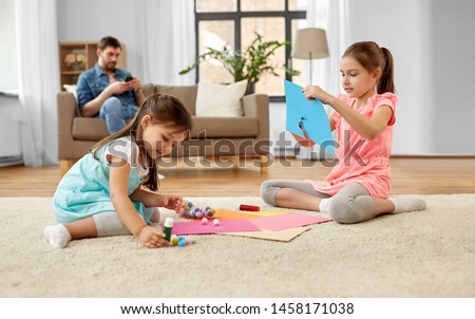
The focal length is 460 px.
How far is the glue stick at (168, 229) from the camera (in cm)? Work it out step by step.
Edges: (169, 217), (166, 240)
True size ≈ 5.1 cm
Size in pixels = √((169 - 166)² + (240 - 217)²) = 23 px
Depth = focal length × true size / size in pixels = 460 × 5.1 / 23 = 102.0 cm
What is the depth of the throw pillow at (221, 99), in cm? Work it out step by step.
Edges: (196, 95), (244, 94)
True size ≈ 36.3 cm
Size in pixels = √((244 - 196)² + (95 - 94)²) = 48 px
Depth = focal length × true size / size in pixels = 460 × 36.3 / 48 = 347.9 cm
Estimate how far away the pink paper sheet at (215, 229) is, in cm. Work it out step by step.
Edges: (172, 231), (257, 227)
True size ≈ 22.8 cm
Size in pixels = √((257 - 172)² + (231 - 227)²) = 85 px
Depth = focal length × true size / size in pixels = 460 × 22.8 / 85 = 123.4 cm
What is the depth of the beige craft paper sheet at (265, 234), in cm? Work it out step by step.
Edges: (219, 234), (310, 227)
True size ≈ 22.4 cm
Size in pixels = √((310 - 219)² + (234 - 227)²) = 91 px
Depth = focal length × true size / size in pixels = 460 × 22.4 / 91 = 113.2 cm
